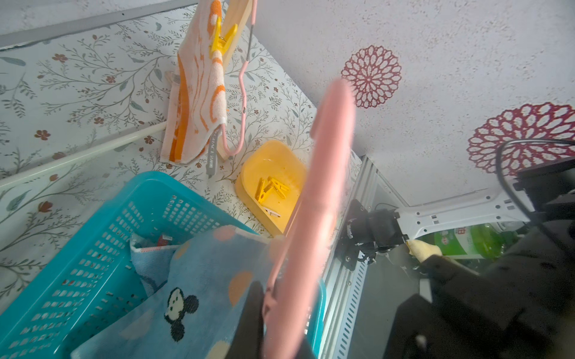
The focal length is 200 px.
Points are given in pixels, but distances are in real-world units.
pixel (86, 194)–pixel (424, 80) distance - 79.4 cm
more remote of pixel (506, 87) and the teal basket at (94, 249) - pixel (506, 87)
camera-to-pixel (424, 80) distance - 55.2 cm
